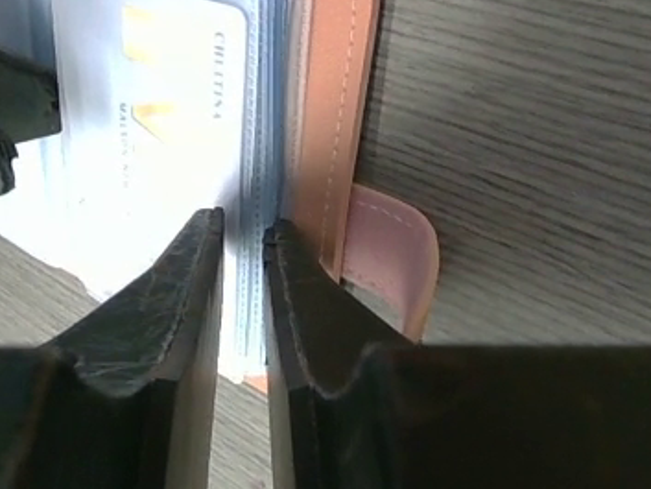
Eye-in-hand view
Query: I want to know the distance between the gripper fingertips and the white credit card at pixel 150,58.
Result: The fingertips are 4.0 centimetres from the white credit card at pixel 150,58.
